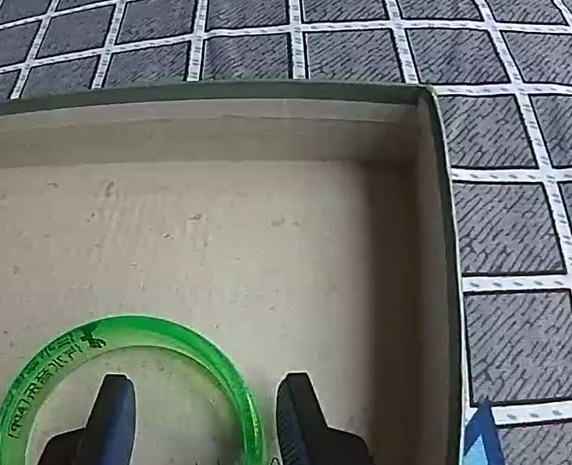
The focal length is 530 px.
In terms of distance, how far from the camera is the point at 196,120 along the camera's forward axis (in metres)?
0.16

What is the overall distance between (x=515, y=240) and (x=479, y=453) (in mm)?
67

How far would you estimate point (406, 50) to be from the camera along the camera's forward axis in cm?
20.3

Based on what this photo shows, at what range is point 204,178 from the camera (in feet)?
0.57

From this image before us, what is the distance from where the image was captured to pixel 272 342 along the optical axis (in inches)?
5.74

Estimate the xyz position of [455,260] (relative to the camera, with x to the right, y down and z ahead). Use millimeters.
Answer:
(40, 6, 119)

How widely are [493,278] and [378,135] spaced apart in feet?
0.18

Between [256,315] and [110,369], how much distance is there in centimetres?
4.5

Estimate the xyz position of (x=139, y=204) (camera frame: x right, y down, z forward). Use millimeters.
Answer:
(-49, -10, 173)

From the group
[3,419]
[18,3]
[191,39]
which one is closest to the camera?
[3,419]

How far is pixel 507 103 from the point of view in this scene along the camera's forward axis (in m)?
0.18

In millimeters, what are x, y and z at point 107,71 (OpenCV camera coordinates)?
(-76, -72, 216)

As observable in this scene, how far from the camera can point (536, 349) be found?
0.14 m

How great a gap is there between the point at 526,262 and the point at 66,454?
13.8 centimetres

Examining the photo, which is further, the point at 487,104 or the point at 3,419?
the point at 487,104

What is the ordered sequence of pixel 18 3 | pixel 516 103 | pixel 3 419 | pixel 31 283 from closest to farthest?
pixel 3 419 < pixel 31 283 < pixel 516 103 < pixel 18 3

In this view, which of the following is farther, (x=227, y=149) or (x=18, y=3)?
(x=18, y=3)

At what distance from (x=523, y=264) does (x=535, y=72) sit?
0.285ft

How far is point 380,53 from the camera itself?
0.666 ft

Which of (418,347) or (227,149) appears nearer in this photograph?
(418,347)

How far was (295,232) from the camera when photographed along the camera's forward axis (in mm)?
163

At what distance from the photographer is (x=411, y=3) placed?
0.714 ft

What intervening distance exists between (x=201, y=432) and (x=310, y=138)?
0.09 metres
